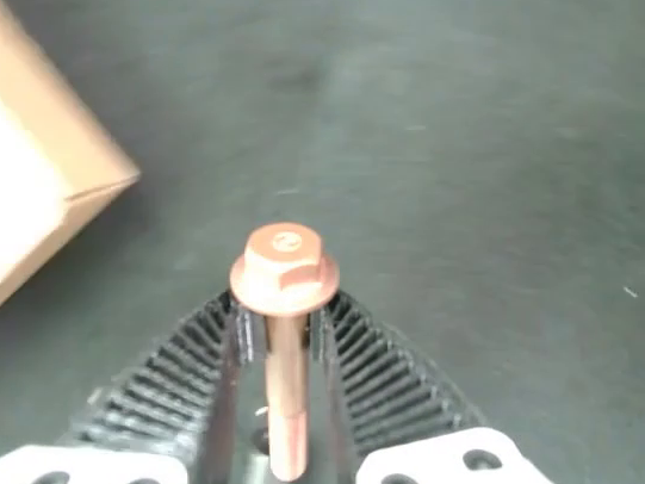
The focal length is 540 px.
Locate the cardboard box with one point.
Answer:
(12, 184)

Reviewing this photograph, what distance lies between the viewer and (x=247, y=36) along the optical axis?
0.156m

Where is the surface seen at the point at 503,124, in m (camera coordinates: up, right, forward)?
(0.033, 0.052, 0.152)

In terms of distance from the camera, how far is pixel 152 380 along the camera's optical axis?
96mm

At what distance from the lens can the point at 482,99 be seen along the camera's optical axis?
0.151m

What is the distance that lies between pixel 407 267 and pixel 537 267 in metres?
0.038

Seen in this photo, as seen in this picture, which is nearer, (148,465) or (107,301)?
(148,465)

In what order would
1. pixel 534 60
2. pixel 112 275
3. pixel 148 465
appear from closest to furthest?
pixel 148 465 < pixel 534 60 < pixel 112 275

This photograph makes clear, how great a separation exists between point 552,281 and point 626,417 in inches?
1.99

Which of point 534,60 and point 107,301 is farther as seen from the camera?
point 107,301

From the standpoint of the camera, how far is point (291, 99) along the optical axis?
159 mm

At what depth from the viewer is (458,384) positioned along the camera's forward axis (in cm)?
17.6

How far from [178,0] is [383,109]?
0.068 metres

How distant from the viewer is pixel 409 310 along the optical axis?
0.564 ft

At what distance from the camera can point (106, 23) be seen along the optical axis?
0.161m

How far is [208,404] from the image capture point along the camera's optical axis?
0.305ft

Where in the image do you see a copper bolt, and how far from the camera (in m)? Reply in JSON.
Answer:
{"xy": [283, 351], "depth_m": 0.125}

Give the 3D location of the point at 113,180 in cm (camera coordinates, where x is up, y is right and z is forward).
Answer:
(1.9, -6.3, 16.4)

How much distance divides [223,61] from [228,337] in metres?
0.088
